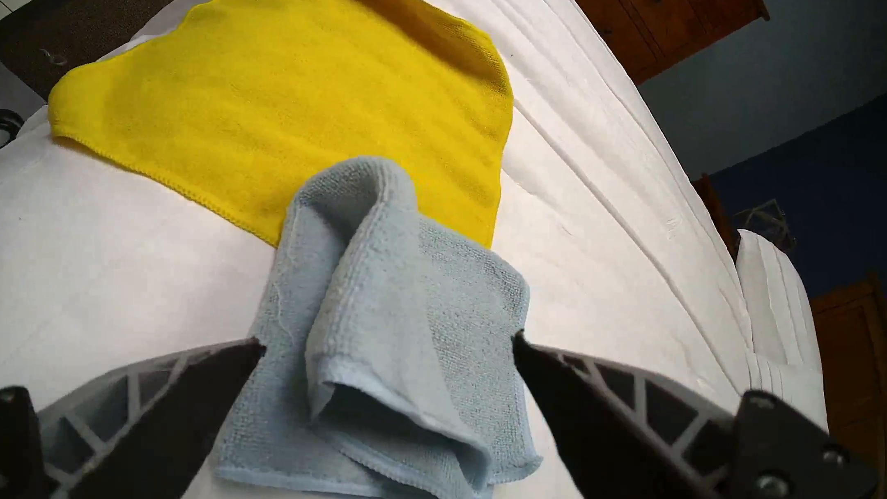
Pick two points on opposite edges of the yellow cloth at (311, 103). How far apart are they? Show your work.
True size ≈ 24.4 cm
Edges: (171, 32), (499, 198)
Size in the image = √((499 − 171)² + (198 − 32)²) = 368 px
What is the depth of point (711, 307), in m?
0.646
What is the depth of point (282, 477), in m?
0.122
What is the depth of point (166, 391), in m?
0.073
